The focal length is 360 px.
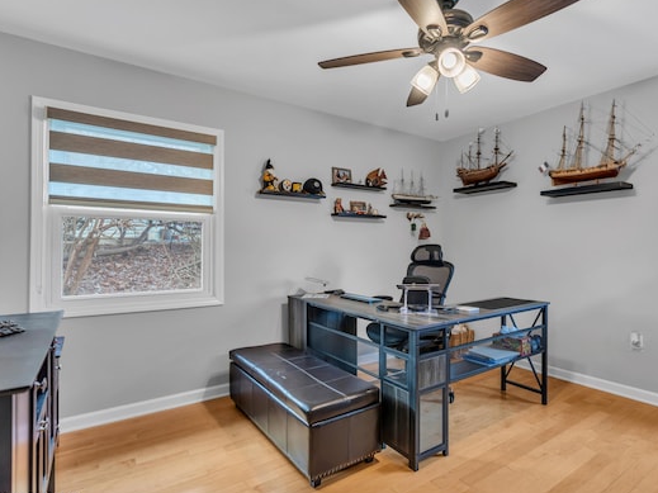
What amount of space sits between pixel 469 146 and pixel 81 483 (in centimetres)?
452

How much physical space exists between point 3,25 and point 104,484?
2798 mm

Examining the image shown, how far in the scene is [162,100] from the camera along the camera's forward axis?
2.99m

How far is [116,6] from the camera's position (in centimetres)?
223

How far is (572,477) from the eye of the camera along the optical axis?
1.89 metres

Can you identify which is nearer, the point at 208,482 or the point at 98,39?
the point at 208,482

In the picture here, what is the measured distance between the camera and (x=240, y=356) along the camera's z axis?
2799 mm

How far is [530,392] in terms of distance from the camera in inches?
120

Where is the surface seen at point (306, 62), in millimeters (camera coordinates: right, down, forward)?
(-158, -1373, 2763)

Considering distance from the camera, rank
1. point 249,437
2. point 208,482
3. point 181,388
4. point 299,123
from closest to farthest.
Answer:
point 208,482 < point 249,437 < point 181,388 < point 299,123

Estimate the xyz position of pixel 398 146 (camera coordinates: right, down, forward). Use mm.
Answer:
(843, -1188, 4276)

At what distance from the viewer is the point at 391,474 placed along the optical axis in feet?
6.52

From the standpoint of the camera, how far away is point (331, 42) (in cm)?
247

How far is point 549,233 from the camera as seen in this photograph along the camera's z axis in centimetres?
347

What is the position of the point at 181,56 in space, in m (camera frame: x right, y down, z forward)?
(-1.05, -1.37, 2.75)

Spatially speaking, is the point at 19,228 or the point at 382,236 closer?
the point at 19,228

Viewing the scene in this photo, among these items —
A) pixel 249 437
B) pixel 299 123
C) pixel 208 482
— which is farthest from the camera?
pixel 299 123

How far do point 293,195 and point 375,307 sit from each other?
55.7 inches

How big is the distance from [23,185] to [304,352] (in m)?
2.21

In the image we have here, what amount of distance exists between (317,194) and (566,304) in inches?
103

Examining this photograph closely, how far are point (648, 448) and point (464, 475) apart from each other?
1277 mm

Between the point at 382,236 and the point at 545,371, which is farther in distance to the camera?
the point at 382,236

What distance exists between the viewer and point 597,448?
7.04ft
